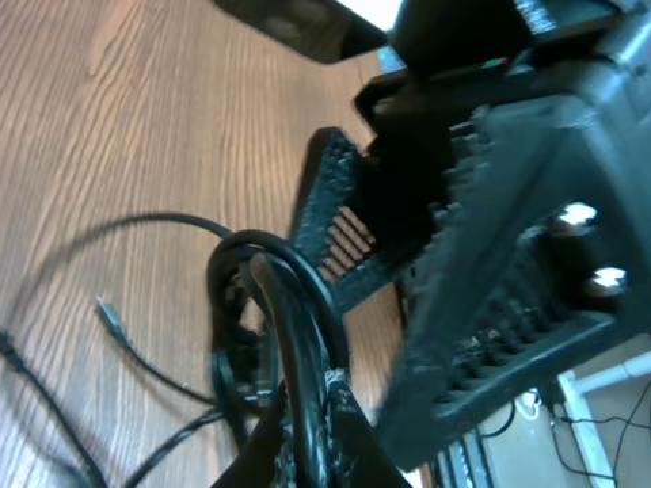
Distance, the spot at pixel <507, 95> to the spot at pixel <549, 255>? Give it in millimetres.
about 38 mm
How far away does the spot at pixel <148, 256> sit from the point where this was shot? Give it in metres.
about 0.424 m
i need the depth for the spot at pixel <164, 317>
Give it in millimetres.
about 398 mm
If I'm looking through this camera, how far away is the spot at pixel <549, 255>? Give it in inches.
about 4.0 in
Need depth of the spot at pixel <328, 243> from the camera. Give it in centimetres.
about 15.8 cm
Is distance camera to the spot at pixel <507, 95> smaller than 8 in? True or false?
true
